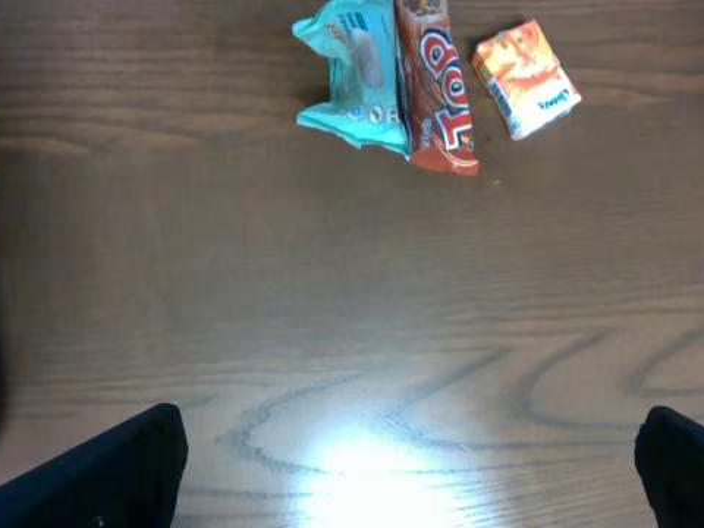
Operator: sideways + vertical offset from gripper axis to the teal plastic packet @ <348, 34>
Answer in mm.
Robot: 40 millimeters to the left, 71 millimeters up
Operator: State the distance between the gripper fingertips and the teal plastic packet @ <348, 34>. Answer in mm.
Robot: approx. 293 millimeters
